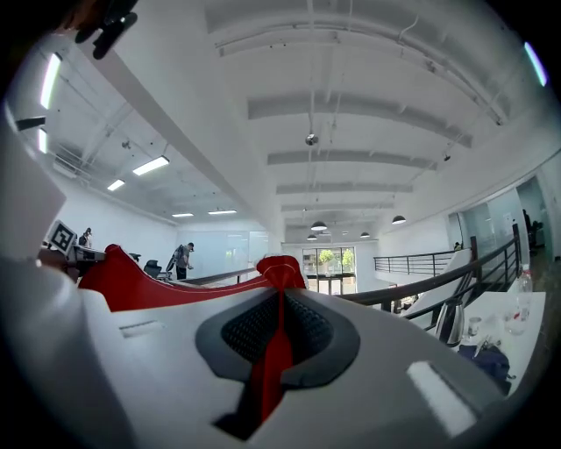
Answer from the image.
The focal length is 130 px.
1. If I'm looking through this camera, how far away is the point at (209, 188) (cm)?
about 477.8 cm
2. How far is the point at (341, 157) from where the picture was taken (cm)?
about 309.0 cm
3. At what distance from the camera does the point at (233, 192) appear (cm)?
about 189.1 cm
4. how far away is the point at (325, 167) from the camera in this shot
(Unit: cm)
about 359.7 cm
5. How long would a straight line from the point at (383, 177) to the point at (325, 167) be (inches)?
about 87.6 in
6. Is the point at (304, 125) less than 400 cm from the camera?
yes
